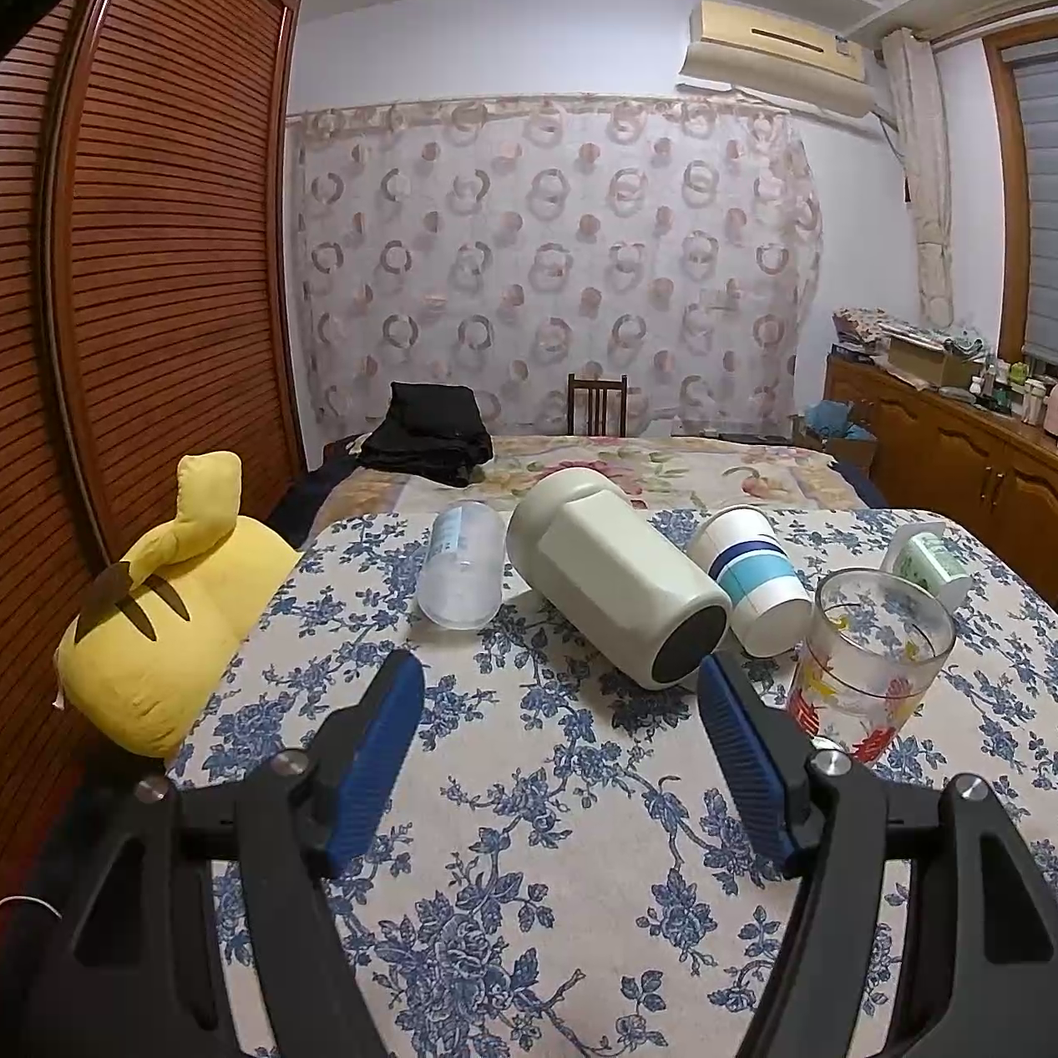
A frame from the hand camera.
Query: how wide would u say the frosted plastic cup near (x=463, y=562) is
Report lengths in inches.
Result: 2.0 in.
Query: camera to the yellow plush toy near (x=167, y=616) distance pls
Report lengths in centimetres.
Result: 45.9 cm.
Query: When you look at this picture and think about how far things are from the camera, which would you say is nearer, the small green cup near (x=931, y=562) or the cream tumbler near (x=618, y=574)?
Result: The cream tumbler.
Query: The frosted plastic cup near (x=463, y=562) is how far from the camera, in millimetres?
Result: 312 mm.
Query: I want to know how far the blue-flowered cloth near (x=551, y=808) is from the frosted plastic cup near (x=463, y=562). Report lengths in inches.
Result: 6.2 in.
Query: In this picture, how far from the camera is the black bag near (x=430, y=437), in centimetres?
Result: 124.5 cm.
